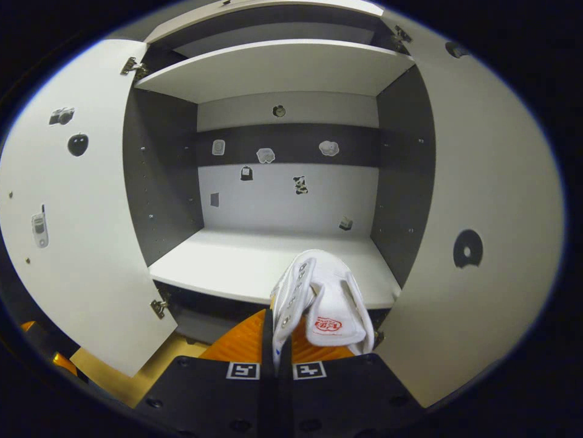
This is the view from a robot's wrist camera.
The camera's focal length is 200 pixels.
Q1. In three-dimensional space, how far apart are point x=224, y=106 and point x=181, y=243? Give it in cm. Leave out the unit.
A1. 44.3

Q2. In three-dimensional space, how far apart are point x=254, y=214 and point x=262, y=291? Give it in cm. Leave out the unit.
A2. 29.9

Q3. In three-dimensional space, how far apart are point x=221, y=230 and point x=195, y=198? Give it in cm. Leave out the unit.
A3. 13.3

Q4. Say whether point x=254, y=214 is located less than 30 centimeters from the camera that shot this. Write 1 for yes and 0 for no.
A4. 0

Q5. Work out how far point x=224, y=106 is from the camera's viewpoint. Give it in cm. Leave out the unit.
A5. 44.0

